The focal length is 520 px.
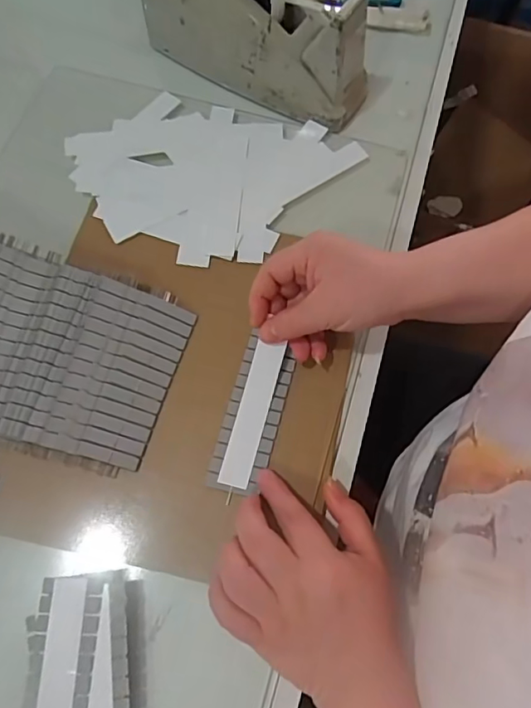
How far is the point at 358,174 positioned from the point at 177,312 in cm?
20.5

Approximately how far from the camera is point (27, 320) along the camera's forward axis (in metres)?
0.376

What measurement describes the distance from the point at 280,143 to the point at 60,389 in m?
0.283

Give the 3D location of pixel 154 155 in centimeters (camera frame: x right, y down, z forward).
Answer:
(-9.7, -17.7, 46.4)

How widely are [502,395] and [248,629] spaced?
7.87 inches

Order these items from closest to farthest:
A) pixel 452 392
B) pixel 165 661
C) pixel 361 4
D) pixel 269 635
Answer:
pixel 269 635 < pixel 165 661 < pixel 361 4 < pixel 452 392

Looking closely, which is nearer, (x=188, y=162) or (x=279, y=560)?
(x=279, y=560)

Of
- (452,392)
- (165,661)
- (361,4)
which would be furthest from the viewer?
(452,392)

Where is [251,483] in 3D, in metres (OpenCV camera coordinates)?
(-0.009, 0.089, 0.366)

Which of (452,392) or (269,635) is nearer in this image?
(269,635)

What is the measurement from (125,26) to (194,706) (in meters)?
0.712

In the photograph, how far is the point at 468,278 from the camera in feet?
1.154

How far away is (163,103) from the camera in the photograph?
48.3 centimetres

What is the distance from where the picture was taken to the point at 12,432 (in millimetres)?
353

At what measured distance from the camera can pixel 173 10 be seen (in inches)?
18.36

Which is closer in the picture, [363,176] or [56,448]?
[56,448]

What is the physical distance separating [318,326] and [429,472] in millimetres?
142

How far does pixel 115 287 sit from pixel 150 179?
12.1cm

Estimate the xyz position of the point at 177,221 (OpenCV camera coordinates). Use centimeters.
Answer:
(-7.3, -11.3, 44.3)

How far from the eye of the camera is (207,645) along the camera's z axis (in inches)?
13.53

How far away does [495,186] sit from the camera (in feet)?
3.481

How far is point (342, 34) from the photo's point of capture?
1.337 ft

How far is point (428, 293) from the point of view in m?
0.352
